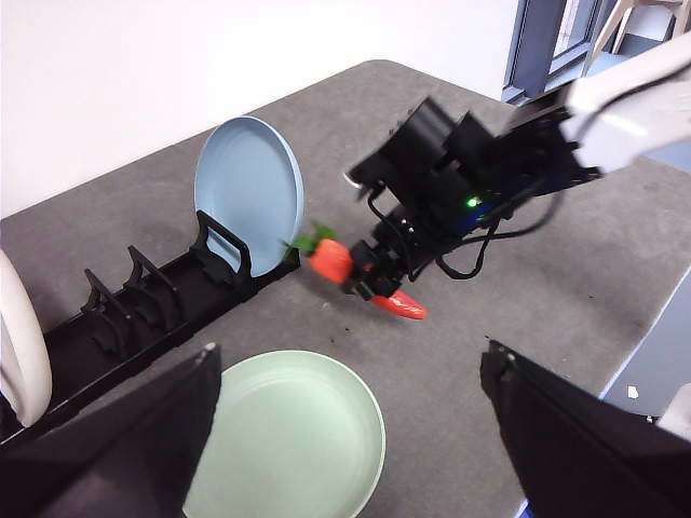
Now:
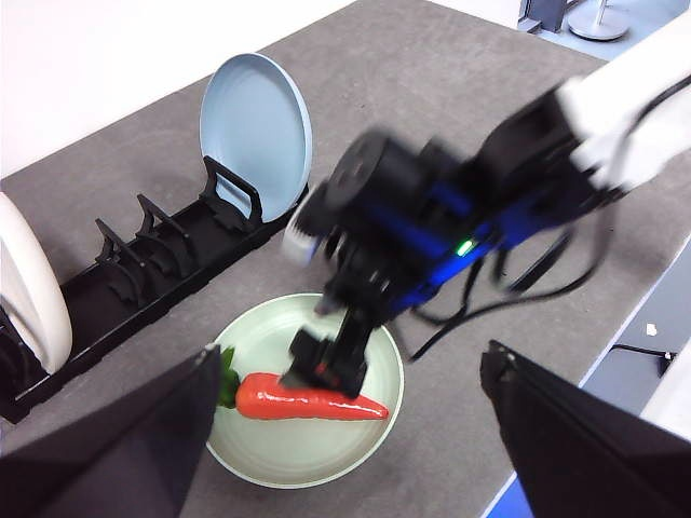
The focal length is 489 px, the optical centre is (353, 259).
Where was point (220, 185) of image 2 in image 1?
[211, 238]
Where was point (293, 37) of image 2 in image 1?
[289, 98]
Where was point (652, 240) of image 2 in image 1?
[630, 307]
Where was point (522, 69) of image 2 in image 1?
hidden
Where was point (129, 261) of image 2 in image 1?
[114, 312]
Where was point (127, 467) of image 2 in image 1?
on the gripper
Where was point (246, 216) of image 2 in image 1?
[235, 270]
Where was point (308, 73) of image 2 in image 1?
[302, 133]
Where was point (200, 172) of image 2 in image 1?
[191, 224]
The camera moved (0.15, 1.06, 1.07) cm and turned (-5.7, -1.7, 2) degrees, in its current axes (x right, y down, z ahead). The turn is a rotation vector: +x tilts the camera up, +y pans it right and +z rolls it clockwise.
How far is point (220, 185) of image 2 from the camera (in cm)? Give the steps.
In image 1: (211, 238)
Lens distortion: small
Without the rotation = (211, 238) rotated by (5.7, 1.7, -2) degrees = (224, 194)
Parallax in y = 194 - 185 = 9 px, too small to triangulate
Depth by eye ≈ 63.7 cm
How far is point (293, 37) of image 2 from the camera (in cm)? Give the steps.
In image 1: (289, 98)
Lens distortion: small
Without the rotation = (289, 98) rotated by (5.7, 1.7, -2) degrees = (295, 45)
Parallax in y = 45 - 37 = 8 px, too small to triangulate
Depth by eye ≈ 97.8 cm
